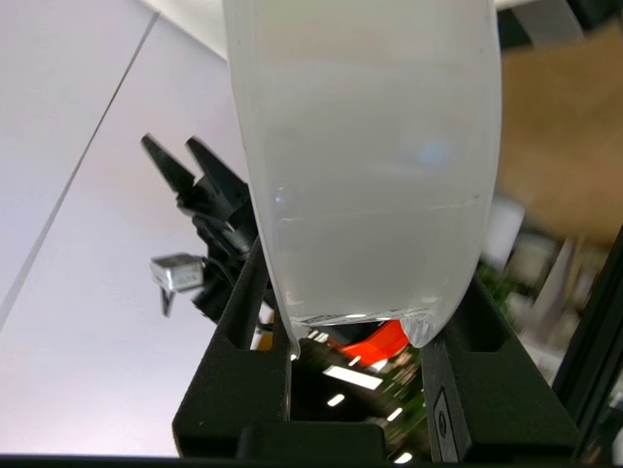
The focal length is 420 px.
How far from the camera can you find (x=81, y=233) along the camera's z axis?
63.8cm

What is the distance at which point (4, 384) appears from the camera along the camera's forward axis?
62.7 centimetres

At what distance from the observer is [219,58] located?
69.3 centimetres

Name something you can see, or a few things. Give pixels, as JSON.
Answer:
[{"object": "disc", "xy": [367, 163]}]

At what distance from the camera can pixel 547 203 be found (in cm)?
247.3

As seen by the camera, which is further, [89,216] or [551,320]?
[551,320]

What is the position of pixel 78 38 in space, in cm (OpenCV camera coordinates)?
(-32.5, -27.2, 58.3)

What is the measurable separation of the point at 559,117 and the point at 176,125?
1534 millimetres

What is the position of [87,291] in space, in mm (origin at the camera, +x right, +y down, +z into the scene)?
(-355, 91, 663)

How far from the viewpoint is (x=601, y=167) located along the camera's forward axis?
181.3cm

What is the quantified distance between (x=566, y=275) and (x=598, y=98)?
1688 mm

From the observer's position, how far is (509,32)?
1.600 feet

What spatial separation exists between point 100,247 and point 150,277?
9.6 cm

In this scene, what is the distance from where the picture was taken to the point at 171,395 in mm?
779

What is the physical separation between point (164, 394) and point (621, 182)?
204.6 centimetres

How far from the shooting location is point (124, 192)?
0.658 m

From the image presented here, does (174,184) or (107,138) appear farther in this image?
(107,138)

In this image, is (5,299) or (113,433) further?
(113,433)
